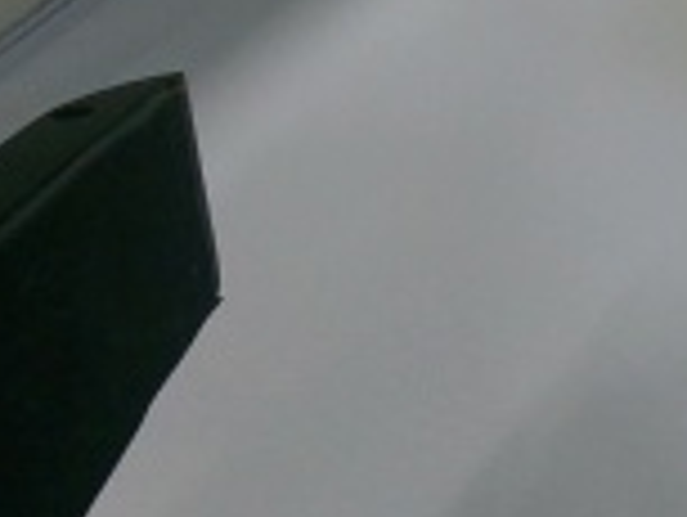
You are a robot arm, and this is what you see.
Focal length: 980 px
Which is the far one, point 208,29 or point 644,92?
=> point 208,29
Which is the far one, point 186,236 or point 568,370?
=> point 568,370
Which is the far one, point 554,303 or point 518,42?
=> point 518,42
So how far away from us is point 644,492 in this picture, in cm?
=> 14.2 cm
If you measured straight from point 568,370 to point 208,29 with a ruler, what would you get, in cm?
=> 10.6 cm
